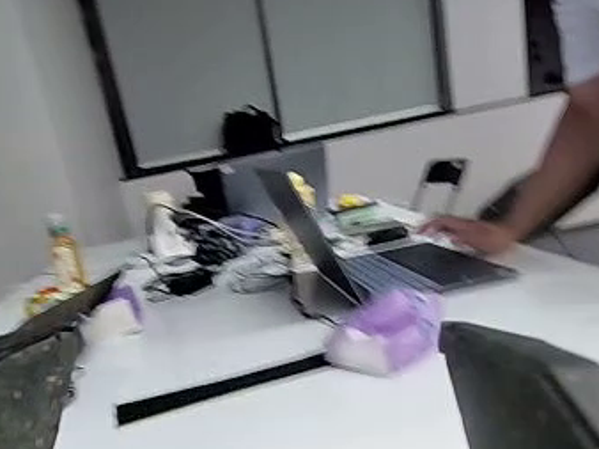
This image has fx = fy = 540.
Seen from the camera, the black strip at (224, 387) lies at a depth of 60.7 cm.
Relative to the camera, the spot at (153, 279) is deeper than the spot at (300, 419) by 73.4 cm.
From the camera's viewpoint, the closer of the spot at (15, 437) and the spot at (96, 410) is the spot at (15, 437).
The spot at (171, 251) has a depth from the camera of 141.0 cm.
